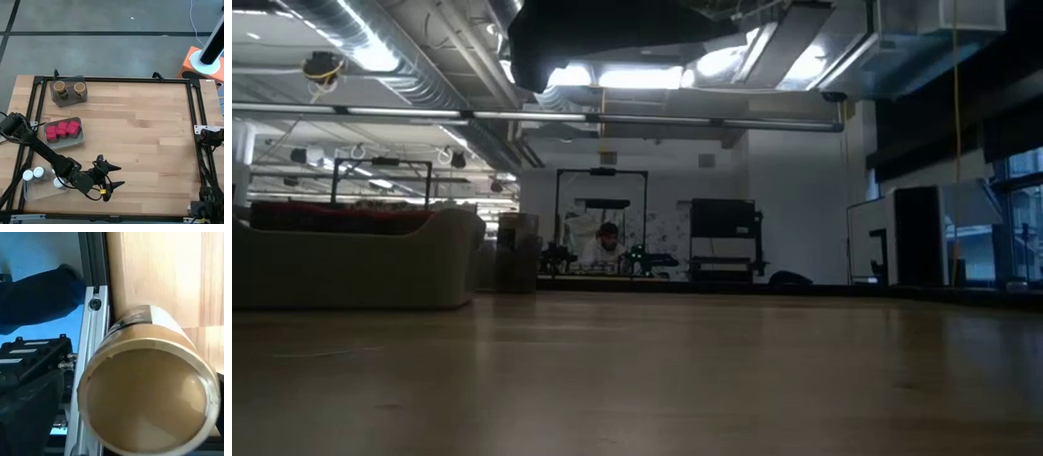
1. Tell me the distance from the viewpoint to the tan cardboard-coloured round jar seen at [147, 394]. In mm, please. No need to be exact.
79 millimeters
